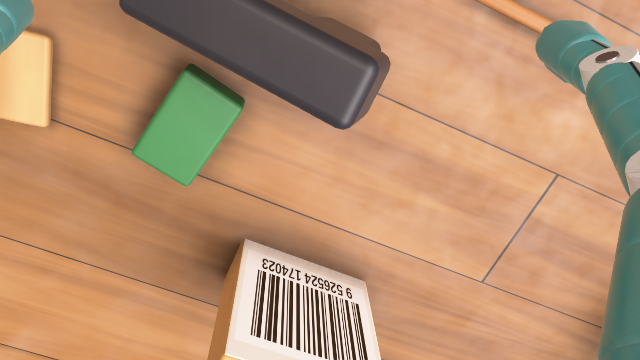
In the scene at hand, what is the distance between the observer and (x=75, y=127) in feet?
1.294

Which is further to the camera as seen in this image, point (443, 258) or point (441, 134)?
point (443, 258)

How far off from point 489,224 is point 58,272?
1.253 feet

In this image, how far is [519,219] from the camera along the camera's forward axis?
446 millimetres

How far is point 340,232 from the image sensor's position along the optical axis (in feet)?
1.458

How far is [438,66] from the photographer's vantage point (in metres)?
0.386

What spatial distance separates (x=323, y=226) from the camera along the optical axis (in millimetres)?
441

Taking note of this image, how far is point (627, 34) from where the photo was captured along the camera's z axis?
15.02 inches

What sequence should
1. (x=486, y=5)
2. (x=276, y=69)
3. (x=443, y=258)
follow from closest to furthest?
(x=276, y=69) → (x=486, y=5) → (x=443, y=258)

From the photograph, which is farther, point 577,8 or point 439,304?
point 439,304

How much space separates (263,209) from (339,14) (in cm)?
17.0

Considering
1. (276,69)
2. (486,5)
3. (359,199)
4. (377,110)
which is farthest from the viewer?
(359,199)

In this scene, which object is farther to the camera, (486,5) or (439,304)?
(439,304)

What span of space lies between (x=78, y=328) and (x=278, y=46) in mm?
354

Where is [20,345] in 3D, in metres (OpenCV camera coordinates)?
(-0.284, 0.157, 0.483)

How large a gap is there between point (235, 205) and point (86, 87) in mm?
146

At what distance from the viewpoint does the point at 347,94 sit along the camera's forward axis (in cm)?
27.6

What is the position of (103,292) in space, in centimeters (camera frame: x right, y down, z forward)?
(-19.6, 10.2, 46.1)

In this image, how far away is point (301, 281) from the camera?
16.58 inches

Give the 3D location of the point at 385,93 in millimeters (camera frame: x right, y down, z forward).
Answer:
(50, -67, 393)

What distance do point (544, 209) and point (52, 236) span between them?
42.4cm

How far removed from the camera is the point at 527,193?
1.429ft

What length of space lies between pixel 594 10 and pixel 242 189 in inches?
11.82
